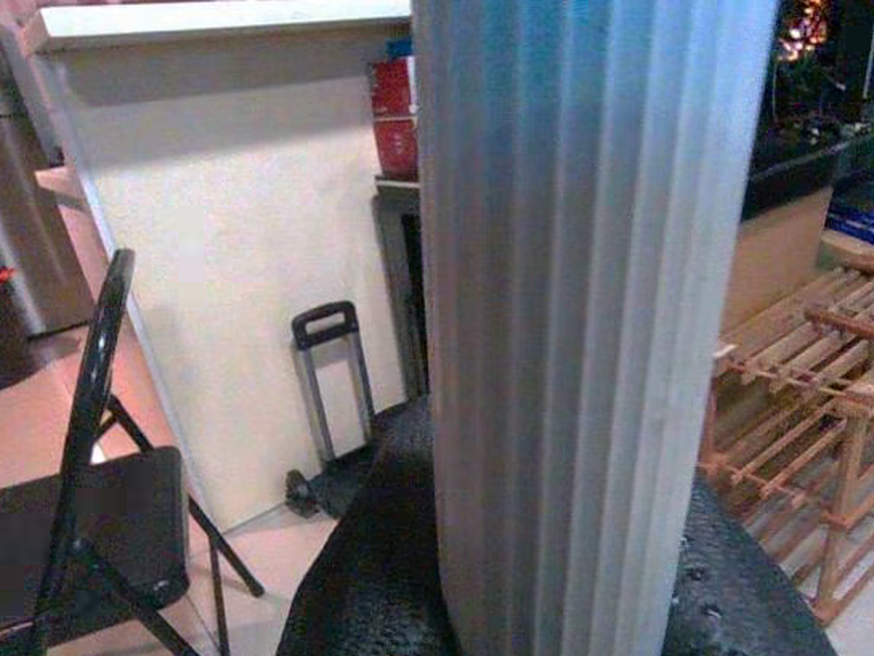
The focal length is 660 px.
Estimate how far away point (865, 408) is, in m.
0.805
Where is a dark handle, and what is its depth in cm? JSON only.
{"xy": [305, 337], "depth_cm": 134.0}
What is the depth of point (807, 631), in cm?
6.1
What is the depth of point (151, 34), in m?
0.964
